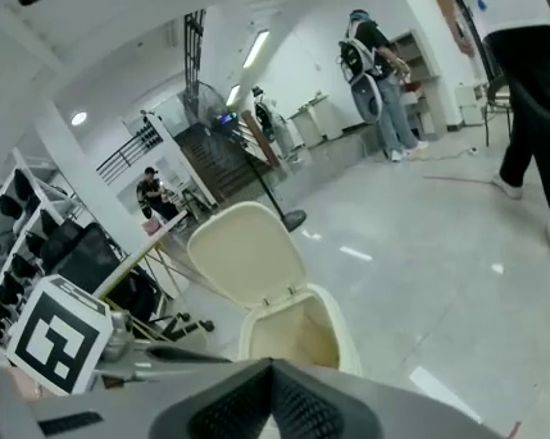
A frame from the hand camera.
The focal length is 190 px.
Of the two, pixel (275, 211) and pixel (233, 87), which one is farther back?
a: pixel (275, 211) b: pixel (233, 87)
Answer: b: pixel (233, 87)
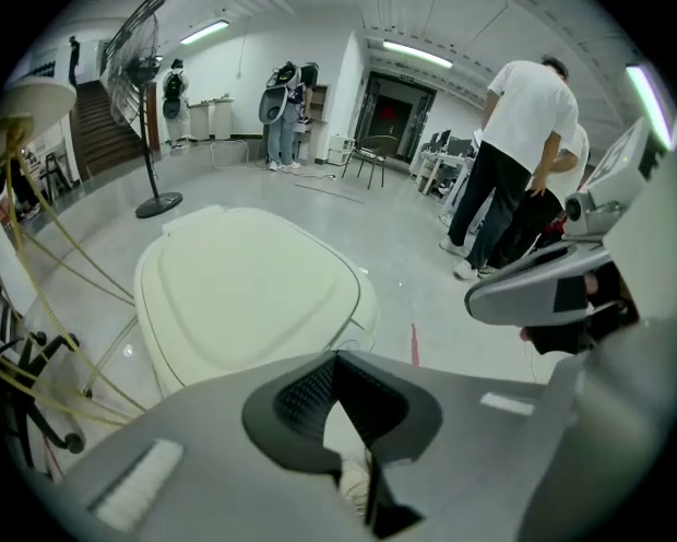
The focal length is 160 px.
Of the two, pixel (328, 121) and pixel (449, 366), which one is farther back?
a: pixel (449, 366) b: pixel (328, 121)
Answer: b: pixel (328, 121)
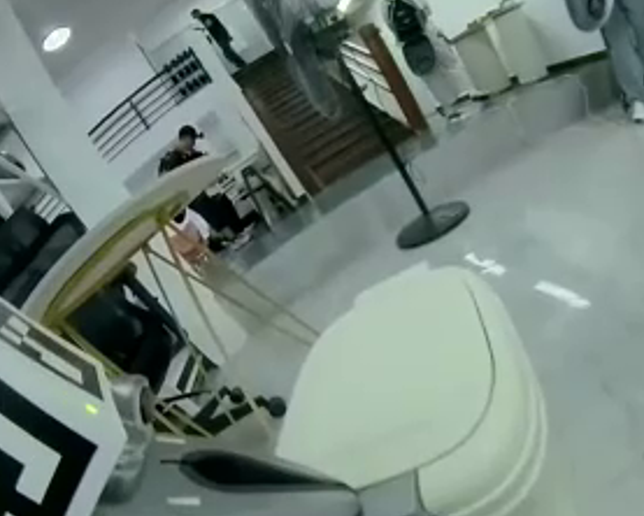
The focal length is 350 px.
Of the two, pixel (394, 215) and pixel (138, 491), which one is farther back?
a: pixel (138, 491) b: pixel (394, 215)
Answer: b: pixel (394, 215)
